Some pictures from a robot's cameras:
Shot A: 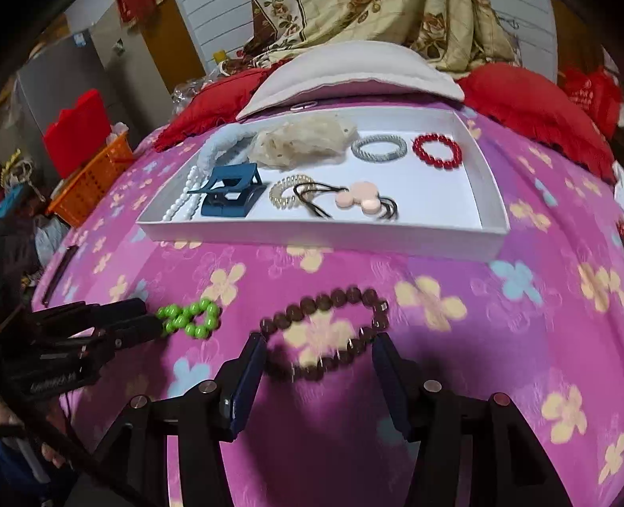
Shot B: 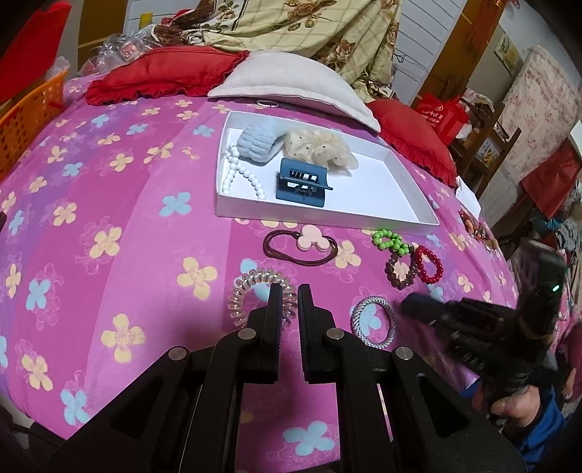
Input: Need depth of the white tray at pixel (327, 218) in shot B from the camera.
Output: Roughly 10.0 inches from the viewpoint.
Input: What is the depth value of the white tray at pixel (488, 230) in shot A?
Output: About 4.4 inches.
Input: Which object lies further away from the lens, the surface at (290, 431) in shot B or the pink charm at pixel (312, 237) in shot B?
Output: The pink charm at pixel (312, 237) in shot B, I'd say.
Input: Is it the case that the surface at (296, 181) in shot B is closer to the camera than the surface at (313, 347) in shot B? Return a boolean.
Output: False
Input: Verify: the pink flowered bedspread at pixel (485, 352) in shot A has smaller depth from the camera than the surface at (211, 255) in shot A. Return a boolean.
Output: True
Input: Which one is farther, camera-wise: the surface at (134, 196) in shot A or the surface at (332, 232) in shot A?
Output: The surface at (134, 196) in shot A is the more distant one.
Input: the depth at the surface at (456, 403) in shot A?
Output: 2.2 inches from the camera.
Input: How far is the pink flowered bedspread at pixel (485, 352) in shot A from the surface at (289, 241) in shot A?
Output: roughly 5.8 inches
